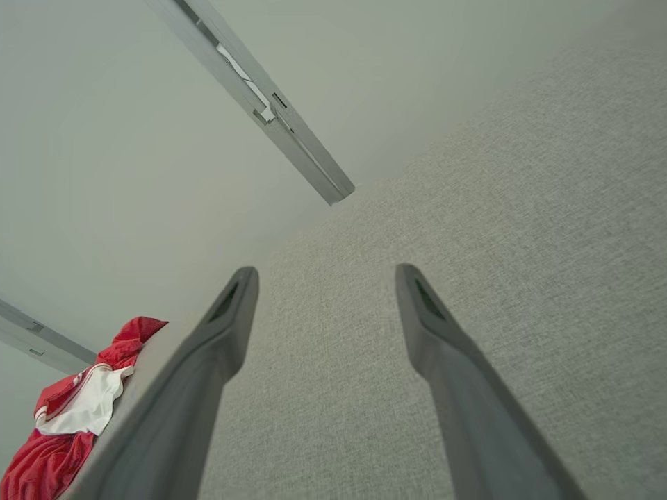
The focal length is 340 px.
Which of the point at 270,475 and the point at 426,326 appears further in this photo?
the point at 270,475

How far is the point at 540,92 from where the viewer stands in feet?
1.13

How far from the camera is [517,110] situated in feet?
1.13

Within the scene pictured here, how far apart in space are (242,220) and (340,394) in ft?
2.14

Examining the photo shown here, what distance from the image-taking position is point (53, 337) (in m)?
1.01

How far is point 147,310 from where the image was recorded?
39.01 inches

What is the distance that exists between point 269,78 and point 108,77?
317 millimetres

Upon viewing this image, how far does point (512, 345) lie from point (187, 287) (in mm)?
908

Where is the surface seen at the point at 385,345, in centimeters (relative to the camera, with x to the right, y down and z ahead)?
(3.7, 6.7, 24.4)

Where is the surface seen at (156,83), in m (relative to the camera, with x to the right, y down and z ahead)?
(-0.345, -0.326, 0.643)

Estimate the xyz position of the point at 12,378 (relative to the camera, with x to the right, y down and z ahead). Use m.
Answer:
(-0.877, 0.354, 0.860)

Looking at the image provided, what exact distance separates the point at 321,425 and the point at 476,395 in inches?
7.55

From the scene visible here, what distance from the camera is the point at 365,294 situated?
291 millimetres

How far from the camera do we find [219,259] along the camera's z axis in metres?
0.89

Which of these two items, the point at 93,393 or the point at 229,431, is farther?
the point at 93,393

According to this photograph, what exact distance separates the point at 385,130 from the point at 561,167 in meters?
0.50

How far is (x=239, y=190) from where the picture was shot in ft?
2.56

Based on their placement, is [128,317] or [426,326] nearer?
[426,326]

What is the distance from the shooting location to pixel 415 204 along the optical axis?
33.6cm

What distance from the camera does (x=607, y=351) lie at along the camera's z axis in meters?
0.17

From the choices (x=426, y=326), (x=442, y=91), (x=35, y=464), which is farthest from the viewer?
(x=442, y=91)

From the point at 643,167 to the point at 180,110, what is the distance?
28.23 inches

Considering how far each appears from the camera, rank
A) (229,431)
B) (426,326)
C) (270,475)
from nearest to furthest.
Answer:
1. (426,326)
2. (270,475)
3. (229,431)
